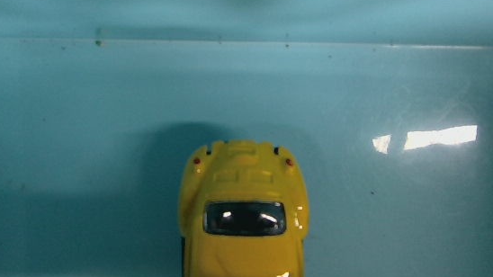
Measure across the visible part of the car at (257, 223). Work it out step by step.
Physical span ≈ 4.3 cm
Endpoints: (178, 220), (308, 226)
Apparent span = √((308 - 178)² + (226 - 220)²) = 130 px
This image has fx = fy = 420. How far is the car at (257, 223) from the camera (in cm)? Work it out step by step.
Distance = focal length · physical span / apparent span = 420 · 4.3 / 130 = 13.9 cm
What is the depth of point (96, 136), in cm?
19.0
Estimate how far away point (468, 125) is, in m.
0.188
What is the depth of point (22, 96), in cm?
18.9
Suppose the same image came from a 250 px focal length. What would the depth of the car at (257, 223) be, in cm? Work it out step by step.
Distance = focal length · physical span / apparent span = 250 · 4.3 / 130 = 8.3 cm
